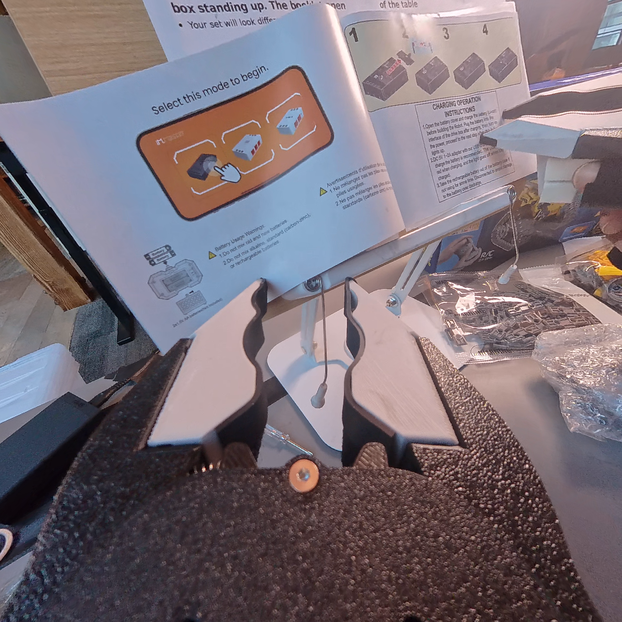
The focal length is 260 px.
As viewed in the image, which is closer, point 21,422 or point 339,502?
point 339,502

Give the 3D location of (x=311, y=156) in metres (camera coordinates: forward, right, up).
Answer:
(0.140, 0.000, 0.083)

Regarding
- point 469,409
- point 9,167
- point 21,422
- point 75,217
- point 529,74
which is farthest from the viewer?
point 9,167

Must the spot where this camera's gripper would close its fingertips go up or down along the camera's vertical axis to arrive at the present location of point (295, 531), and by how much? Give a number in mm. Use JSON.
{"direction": "down", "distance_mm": 52}

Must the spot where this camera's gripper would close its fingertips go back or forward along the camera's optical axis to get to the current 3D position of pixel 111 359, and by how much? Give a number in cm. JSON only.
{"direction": "forward", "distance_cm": 129.7}

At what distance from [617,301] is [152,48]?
48.7 cm

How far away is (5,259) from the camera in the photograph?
10.837 ft

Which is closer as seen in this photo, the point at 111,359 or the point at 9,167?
the point at 9,167

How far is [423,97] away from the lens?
178mm

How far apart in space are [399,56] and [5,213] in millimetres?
2372

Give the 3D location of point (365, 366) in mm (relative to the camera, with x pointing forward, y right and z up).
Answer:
(83, 17, -18)

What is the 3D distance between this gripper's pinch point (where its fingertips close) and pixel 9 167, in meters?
1.51

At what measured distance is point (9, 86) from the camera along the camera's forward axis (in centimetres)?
213.6

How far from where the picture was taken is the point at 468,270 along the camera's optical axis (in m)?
0.42

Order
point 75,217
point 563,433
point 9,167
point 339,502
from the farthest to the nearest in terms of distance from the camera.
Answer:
point 9,167, point 563,433, point 75,217, point 339,502

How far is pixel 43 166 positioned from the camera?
10.9cm

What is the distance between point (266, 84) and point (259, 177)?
0.149 feet

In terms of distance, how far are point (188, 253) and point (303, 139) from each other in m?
0.09

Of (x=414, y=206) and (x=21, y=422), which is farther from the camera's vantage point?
(x=21, y=422)

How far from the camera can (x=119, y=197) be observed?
0.393 ft

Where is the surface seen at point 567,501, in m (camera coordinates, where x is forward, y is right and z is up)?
(0.184, 0.181, -0.134)

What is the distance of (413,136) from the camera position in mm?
176

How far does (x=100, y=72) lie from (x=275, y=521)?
0.18 meters

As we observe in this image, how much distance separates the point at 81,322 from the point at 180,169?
7.393 ft

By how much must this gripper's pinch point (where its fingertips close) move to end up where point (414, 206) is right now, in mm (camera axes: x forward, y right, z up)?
(27, 72, 58)

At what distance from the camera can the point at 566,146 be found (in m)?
0.17

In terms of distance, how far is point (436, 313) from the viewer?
35.1 cm
